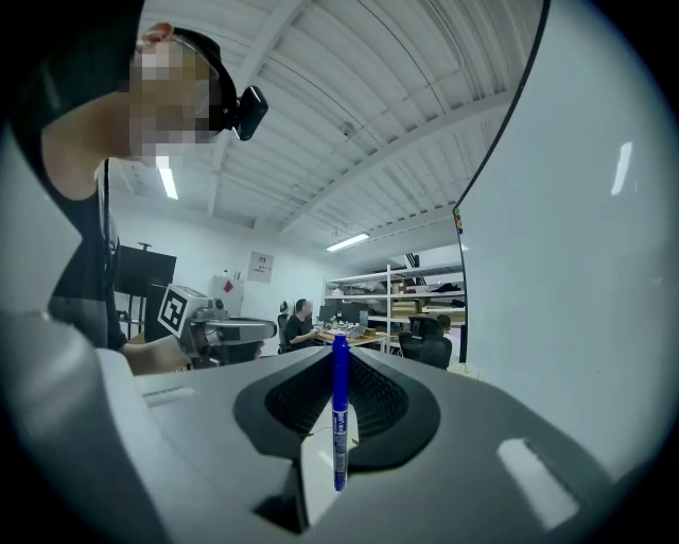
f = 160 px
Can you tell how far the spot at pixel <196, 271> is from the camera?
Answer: About 2.21 m
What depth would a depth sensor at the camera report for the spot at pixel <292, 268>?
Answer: About 3.33 m
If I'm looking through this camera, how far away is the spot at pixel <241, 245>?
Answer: About 2.76 m
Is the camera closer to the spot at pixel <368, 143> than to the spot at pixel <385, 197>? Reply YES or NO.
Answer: YES
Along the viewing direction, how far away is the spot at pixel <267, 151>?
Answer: About 1.51 m
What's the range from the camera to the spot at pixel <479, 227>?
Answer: About 0.49 m
